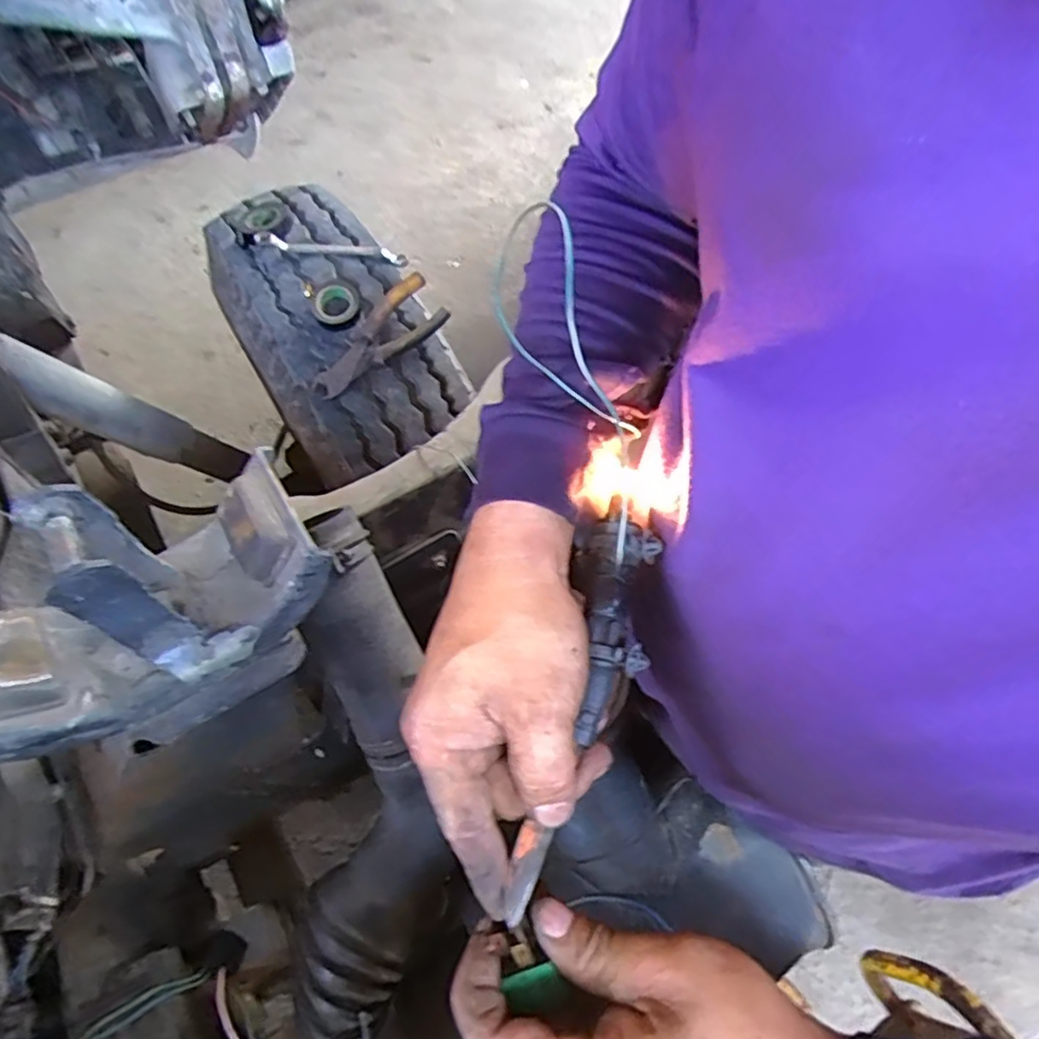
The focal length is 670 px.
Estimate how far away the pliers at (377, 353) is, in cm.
69.8
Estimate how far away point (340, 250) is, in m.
0.738
